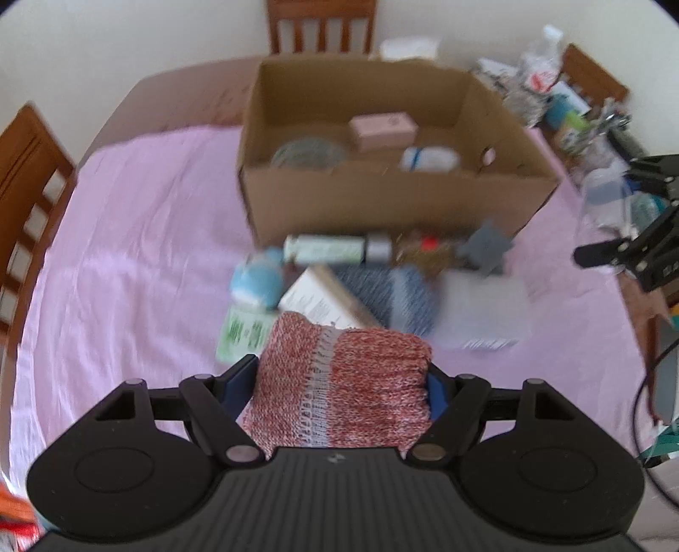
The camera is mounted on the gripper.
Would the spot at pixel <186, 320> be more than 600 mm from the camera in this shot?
No
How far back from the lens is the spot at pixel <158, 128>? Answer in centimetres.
Roughly 40.3 cm.
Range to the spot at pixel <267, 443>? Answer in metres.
The camera is 0.113 m from the spot at pixel <267, 443>.
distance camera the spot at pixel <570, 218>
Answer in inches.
Approximately 14.1 in.
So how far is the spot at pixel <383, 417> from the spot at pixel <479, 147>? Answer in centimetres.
It comes to 39.1 cm.
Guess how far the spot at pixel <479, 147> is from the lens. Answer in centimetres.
37.0 cm, roughly.
